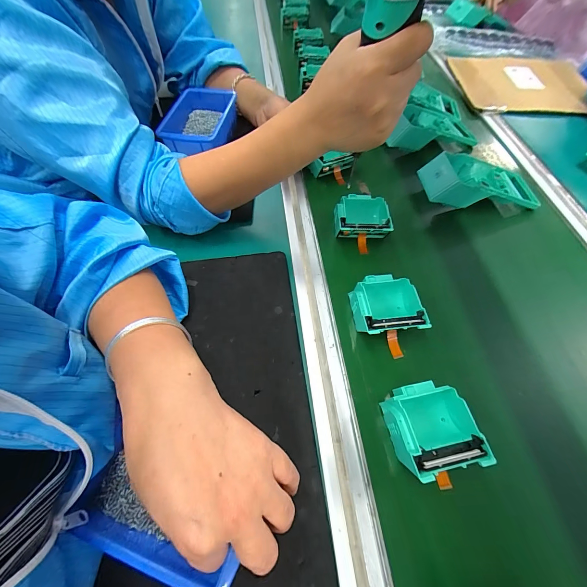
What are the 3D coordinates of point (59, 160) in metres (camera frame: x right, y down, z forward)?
(-0.269, -0.153, 0.332)

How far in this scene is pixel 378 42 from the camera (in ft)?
0.755

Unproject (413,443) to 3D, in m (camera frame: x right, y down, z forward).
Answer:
(0.109, 0.136, 0.264)

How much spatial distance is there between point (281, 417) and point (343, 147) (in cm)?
28.3

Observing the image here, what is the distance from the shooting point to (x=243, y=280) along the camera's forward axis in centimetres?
37.6

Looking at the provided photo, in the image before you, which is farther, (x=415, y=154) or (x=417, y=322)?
(x=415, y=154)

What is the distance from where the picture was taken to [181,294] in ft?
1.100

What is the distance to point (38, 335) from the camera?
19.3cm

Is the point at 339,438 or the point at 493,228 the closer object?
the point at 339,438

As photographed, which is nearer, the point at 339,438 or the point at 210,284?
the point at 339,438

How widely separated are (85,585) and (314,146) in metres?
0.422

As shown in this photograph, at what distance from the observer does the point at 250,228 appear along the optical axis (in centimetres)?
43.6

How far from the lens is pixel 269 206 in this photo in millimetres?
415

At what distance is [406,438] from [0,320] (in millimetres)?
319

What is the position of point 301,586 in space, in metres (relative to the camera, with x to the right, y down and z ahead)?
(0.006, 0.230, 0.227)

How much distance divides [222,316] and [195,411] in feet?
0.552

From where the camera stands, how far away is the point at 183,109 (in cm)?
52.1

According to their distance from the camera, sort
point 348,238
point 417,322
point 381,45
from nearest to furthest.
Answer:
point 381,45 → point 417,322 → point 348,238

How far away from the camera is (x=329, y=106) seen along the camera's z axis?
0.267 metres

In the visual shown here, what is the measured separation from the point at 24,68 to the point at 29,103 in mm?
30

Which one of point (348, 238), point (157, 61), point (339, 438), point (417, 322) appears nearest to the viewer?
point (339, 438)

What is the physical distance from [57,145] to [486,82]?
1349mm

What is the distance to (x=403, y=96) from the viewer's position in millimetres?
256
